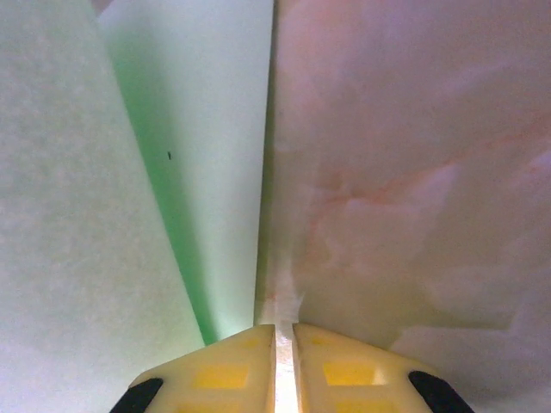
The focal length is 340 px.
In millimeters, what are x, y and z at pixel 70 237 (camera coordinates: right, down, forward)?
(-46, 7, 73)

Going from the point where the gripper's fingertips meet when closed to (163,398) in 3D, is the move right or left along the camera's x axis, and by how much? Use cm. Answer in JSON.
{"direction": "left", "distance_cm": 2.2}

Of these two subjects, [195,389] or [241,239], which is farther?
[241,239]

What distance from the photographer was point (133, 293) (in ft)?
0.29

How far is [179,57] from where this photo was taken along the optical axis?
0.221 ft

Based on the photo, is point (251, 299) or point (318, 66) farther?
point (251, 299)

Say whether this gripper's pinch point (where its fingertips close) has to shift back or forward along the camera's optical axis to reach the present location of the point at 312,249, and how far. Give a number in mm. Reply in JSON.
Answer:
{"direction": "back", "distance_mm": 19}

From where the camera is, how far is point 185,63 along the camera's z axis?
0.07 metres

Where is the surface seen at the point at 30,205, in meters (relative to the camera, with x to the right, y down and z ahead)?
(-0.050, 0.000, 0.066)

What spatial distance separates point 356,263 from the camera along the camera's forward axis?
0.07 metres

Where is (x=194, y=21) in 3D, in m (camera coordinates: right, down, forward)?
(-0.015, -0.034, 0.061)

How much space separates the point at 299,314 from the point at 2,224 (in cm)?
6.8

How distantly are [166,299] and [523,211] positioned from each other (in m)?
0.09

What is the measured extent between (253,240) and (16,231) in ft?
0.16

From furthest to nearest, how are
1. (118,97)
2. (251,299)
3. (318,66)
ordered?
(251,299), (118,97), (318,66)

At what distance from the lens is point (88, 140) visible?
73mm

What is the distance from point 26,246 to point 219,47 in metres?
0.06

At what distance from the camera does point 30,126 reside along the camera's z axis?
6.4cm

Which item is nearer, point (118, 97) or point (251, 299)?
point (118, 97)

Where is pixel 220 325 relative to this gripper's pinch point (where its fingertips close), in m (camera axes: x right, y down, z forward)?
(-0.021, 0.004, 0.022)

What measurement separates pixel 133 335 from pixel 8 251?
0.04m

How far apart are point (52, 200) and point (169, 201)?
1.25 inches

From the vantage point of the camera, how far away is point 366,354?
0.233ft

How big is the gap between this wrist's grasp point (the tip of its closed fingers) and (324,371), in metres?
0.02

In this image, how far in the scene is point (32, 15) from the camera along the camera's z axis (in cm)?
6.4

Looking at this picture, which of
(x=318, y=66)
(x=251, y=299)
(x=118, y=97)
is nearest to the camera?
(x=318, y=66)

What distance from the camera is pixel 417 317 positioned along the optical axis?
64 millimetres
